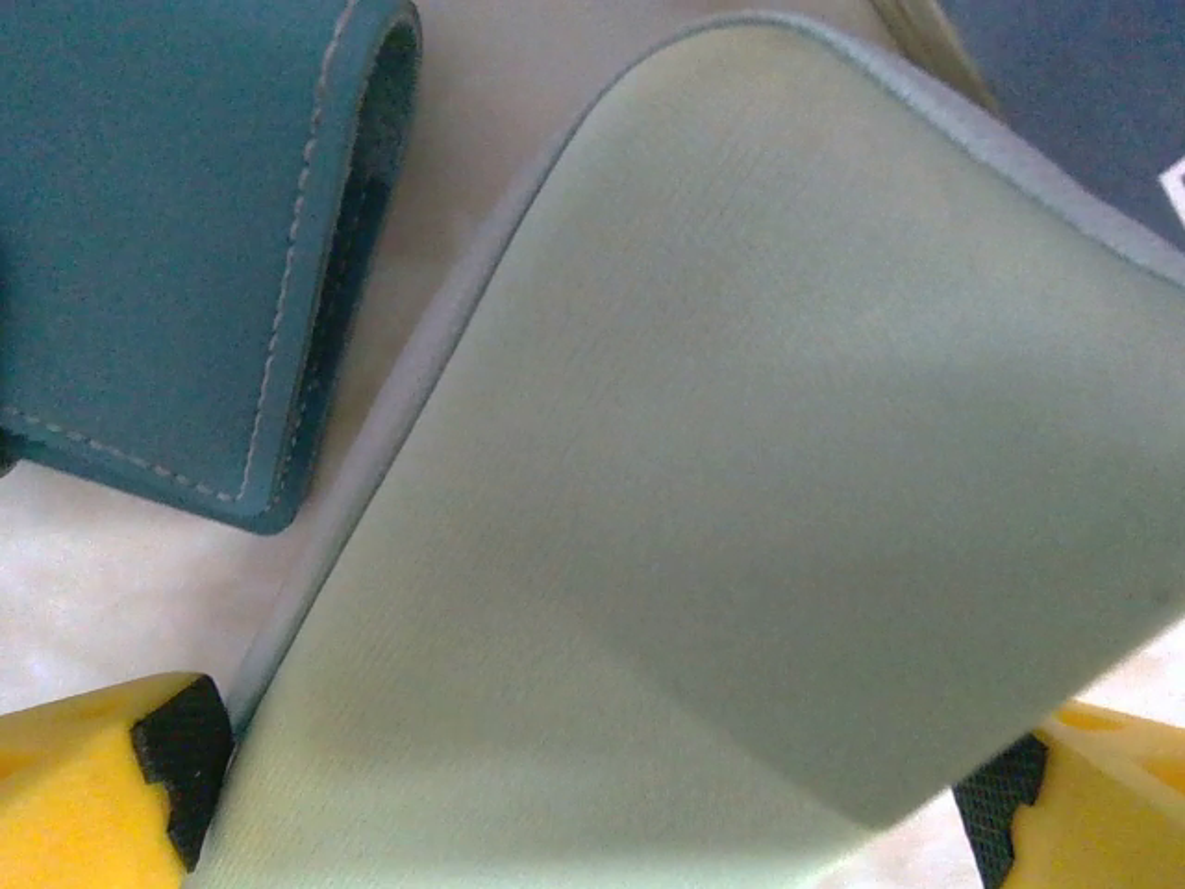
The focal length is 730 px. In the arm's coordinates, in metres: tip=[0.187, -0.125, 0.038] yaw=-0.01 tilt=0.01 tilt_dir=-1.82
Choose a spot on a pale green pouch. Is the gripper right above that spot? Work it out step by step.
Pale green pouch: pixel (741, 465)
Going straight down, the gripper lands at: (586, 716)
Error right in the image ≈ 0.015 m
Error up in the image ≈ 0.039 m
Image right, in the arm's axes = (cos(yaw), sin(yaw)) = (cos(-0.01), sin(-0.01)) = (1.000, -0.010)
Image up, in the arm's axes = (-sin(yaw), cos(yaw)) = (0.010, 1.000)
Move = error right · image right + error up · image up = 0.015 · (1.000, -0.010) + 0.039 · (0.010, 1.000) = (0.015, 0.039) m
Target = tip + move = (0.187, -0.125) + (0.015, 0.039) = (0.202, -0.086) m
Distance to move = √(0.015² + 0.039²) = 0.042 m
Lined up (within 0.02 m)? 0.042 ≥ 0.02, so no
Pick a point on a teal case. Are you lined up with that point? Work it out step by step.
Teal case: pixel (169, 243)
Going straight down, the gripper lands at: (586, 716)
Error right in the image ≈ -0.047 m
Error up in the image ≈ 0.058 m
Image right, in the arm's axes = (cos(yaw), sin(yaw)) = (cos(-0.01), sin(-0.01)) = (1.000, -0.010)
Image up, in the arm's axes = (-sin(yaw), cos(yaw)) = (0.010, 1.000)
Move = error right · image right + error up · image up = -0.047 · (1.000, -0.010) + 0.058 · (0.010, 1.000) = (-0.046, 0.058) m
Target = tip + move = (0.187, -0.125) + (-0.046, 0.058) = (0.141, -0.067) m
Distance to move = √((-0.046)² + 0.058²) = 0.074 m
Lined up (within 0.02 m)? 0.074 ≥ 0.02, so no
